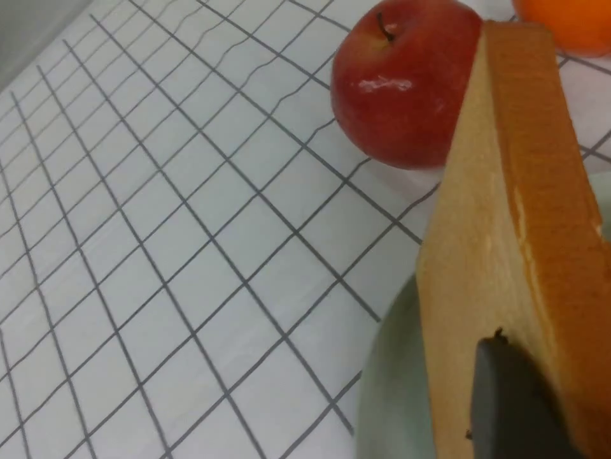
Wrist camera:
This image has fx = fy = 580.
Tell me the distance from the viewpoint to the point at x=448, y=67. Answer in a sentence.
=> Measured from the camera, the point at x=448, y=67 is 25.8 cm away.
Work out which of the point at x=321, y=173 and the point at x=379, y=85 is closer to the camera. Answer in a sentence.
=> Comparing the point at x=321, y=173 with the point at x=379, y=85, the nearer to the camera is the point at x=379, y=85.
Estimate the distance that separates the point at x=321, y=173 and the point at x=569, y=435. Answer in a sentence.
=> A string stretched from the point at x=321, y=173 to the point at x=569, y=435 would measure 27.6 cm.
Estimate how far from the lens the point at x=147, y=386 is. Answer in a sentence.
=> The camera is separated from the point at x=147, y=386 by 33.1 cm.
I need to know which of the point at x=405, y=99 and the point at x=569, y=435 is farther from the camera. Answer in a sentence.
=> Out of the point at x=405, y=99 and the point at x=569, y=435, the one further from the camera is the point at x=405, y=99.
